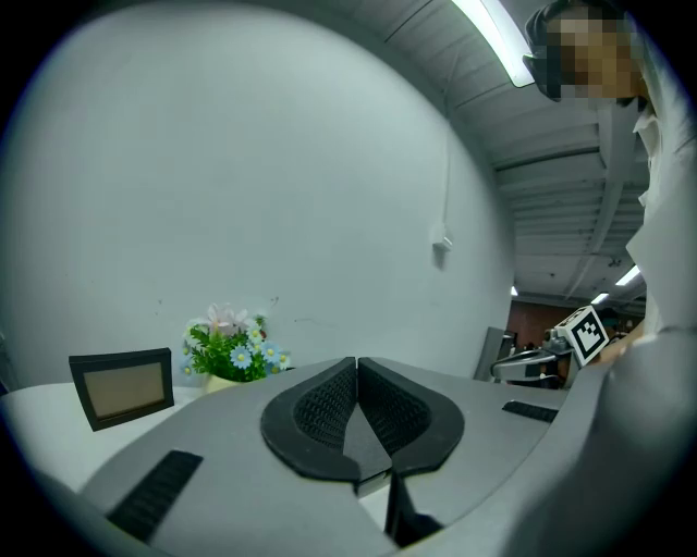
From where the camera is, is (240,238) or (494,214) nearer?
(240,238)

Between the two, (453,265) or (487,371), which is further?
(487,371)

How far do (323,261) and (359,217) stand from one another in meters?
0.158

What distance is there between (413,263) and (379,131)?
0.472 metres

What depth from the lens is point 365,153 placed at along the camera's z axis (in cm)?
41.7

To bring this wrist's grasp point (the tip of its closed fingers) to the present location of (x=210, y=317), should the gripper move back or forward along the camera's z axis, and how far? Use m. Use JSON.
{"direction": "forward", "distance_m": 0.118}

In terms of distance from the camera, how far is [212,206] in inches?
10.01

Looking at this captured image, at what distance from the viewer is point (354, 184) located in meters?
0.409

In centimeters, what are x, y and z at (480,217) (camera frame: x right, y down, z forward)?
(83.8, -39.8, 86.6)

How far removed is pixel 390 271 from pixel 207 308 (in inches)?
18.65

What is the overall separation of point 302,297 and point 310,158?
0.339 meters

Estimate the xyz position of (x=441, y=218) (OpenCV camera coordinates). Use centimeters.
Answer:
(38.1, -25.5, 62.0)

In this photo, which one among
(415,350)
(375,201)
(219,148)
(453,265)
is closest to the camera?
(219,148)

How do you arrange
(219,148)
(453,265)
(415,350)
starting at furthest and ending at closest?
(453,265) → (415,350) → (219,148)

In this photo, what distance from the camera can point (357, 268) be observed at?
17.05 inches

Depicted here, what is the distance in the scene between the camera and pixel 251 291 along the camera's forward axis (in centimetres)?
30.7

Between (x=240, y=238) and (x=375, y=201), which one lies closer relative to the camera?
(x=240, y=238)

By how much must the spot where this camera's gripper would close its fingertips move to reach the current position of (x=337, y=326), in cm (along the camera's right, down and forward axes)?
(-4.5, 7.3, 30.4)

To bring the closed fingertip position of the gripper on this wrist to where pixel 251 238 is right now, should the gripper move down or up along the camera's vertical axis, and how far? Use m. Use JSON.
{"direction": "up", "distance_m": 0.134}

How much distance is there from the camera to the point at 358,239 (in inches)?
16.87

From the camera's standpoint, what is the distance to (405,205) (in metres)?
0.508

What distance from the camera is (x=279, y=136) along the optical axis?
29.9 cm

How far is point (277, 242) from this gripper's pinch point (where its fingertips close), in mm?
303

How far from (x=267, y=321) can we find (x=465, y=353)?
113.0 cm

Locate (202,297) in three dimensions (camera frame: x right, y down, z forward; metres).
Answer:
(-0.294, 0.038, 0.257)

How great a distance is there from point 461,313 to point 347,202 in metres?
0.799

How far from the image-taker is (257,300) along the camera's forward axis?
315 mm
